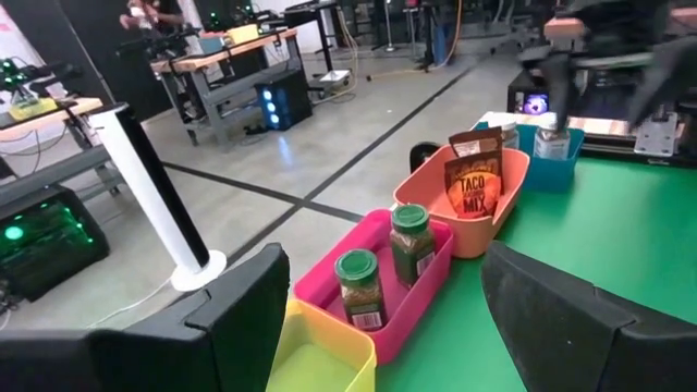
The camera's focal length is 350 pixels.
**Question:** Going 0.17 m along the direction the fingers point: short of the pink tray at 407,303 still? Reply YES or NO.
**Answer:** YES

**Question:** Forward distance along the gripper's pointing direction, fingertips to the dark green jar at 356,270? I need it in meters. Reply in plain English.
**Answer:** About 0.215 m along the axis.

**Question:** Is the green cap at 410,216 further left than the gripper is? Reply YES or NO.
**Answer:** NO

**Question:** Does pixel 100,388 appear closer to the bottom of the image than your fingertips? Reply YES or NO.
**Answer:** YES.

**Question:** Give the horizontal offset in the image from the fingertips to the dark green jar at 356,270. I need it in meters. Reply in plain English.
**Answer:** Probably 0.006 m to the left.

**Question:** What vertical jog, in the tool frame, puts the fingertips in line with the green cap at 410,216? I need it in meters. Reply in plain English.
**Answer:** The TCP, moving up or down in the end effector's frame to center on the green cap at 410,216, needs to go 0.106 m down.

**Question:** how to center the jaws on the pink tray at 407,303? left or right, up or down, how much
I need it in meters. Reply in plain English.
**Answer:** Shift it 0.049 m to the right and 0.177 m down.

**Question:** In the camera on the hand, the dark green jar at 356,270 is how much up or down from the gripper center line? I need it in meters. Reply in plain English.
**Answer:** You need 0.135 m down.

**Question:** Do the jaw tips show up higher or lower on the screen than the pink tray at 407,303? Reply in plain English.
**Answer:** In the photo, the jaw tips appear higher than the pink tray at 407,303.

